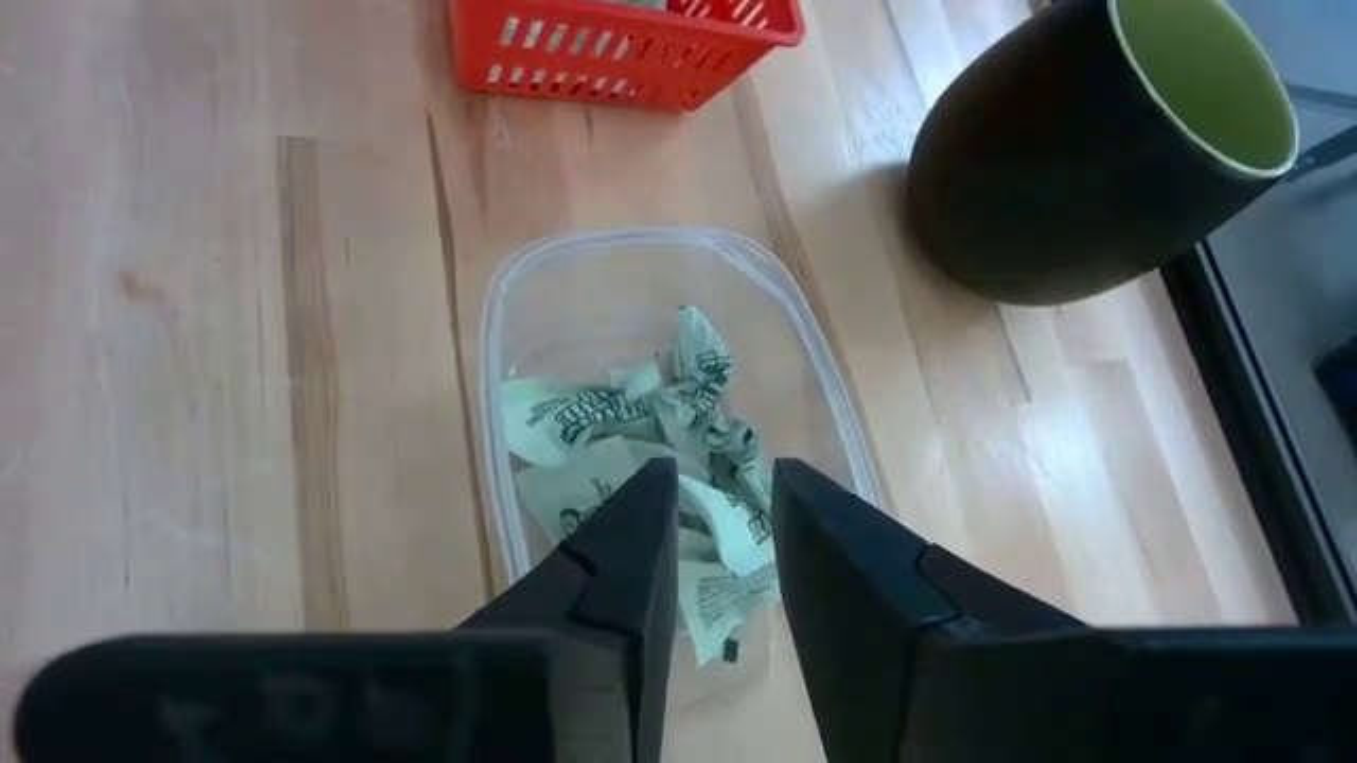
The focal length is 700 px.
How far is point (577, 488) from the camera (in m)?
0.192
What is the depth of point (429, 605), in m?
0.180
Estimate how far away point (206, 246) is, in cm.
18.5
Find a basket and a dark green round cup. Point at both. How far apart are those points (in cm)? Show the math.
Basket: at (590, 51), depth ≈ 21.5 cm
Dark green round cup: at (1105, 140), depth ≈ 21.0 cm
Offset in the image plane ≈ 16.1 cm
Depth offset = 21.5 − 21.0 = 0.5 cm
Total distance = √(offset in the image plane² + depth offset²) = √(16.1² + 0.5²) = 16.1 cm
